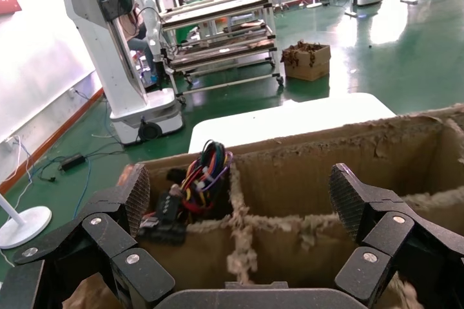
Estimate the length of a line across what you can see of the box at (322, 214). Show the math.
Actual size: about 12.4 cm
Opposite edges: (307, 133), (334, 276)
Size in pixels = sqrt((334 - 307)^2 + (276 - 133)^2) = 146 px
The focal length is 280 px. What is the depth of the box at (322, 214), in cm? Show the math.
Depth = focal length * actual size / size in pixels = 280 * 12.4 / 146 = 23.8 cm
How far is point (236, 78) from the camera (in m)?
3.401
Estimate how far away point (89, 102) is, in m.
4.059
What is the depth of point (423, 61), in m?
2.738
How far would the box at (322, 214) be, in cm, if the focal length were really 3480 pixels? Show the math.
Depth = focal length * actual size / size in pixels = 3480 * 12.4 / 146 = 295.6 cm
